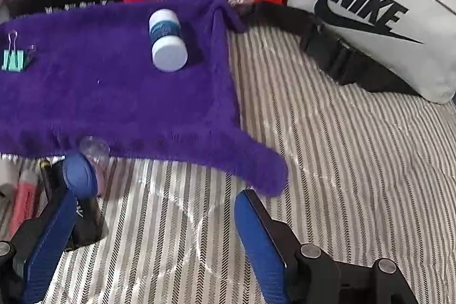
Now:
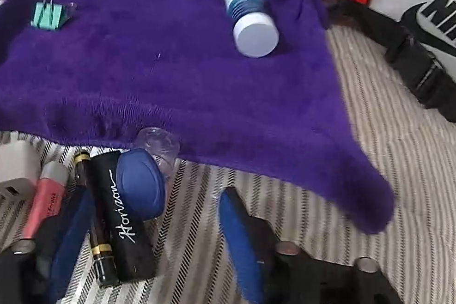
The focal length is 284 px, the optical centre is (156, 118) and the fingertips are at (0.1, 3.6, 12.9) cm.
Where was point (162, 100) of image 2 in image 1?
[102, 116]
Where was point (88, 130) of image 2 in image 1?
[50, 146]
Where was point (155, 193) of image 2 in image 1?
[87, 181]
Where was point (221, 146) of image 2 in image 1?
[138, 143]
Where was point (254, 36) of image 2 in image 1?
[169, 55]
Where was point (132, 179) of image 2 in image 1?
[73, 174]
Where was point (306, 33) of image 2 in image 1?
[213, 43]
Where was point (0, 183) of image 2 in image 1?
out of view
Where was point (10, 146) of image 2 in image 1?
out of view
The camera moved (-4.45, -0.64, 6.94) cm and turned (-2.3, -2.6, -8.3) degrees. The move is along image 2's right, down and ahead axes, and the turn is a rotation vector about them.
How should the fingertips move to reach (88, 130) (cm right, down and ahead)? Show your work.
Match in image 1: (50, 146)
Lens distortion: too large to triangulate
Depth by eye ≈ 17.4 cm
Right of the camera = (x - centre x) · depth / focal length = (88 - 156) · 17.4 / 284 = -4.2 cm
Down from the camera = (y - centre y) · depth / focal length = (130 - 118) · 17.4 / 284 = 0.7 cm
Offset = (right, down, depth) - fingertips = (-4.2, 0.7, 17.4) - (0.1, 3.6, 12.9) = (-4.3, -2.9, 4.5) cm
Would the fingertips close on that exact spot? no
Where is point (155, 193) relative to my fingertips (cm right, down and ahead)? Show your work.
Match in image 1: (87, 181)
Lens distortion: small
Corrected for the turn = (87, 181) rotated by (2.3, 2.6, 8.3) degrees = (94, 159)
Parallax in x = 94 - 155 = -61 px
Pixels from centre = 94 - 156 = -62 px
Depth = (focal length · move right - pixels from centre · move ahead) / parallax = (284 · (-4.45) - (-62) · 6.94) / (-61) = (-1263.8 - (-430.28)) / (-61) = -833.52 / (-61) = 13.7 cm
Right of the camera = (x - centre x) · depth / focal length = (155 - 156) · 13.7 / 284 = 0.0 cm
Down from the camera = (y - centre y) · depth / focal length = (193 - 118) · 13.7 / 284 = 3.6 cm
Offset = (right, down, depth) - fingertips = (0.0, 3.6, 13.7) - (0.1, 3.6, 12.9) = (-0.1, 0.0, 0.8) cm
Would the fingertips close on that exact spot? maybe
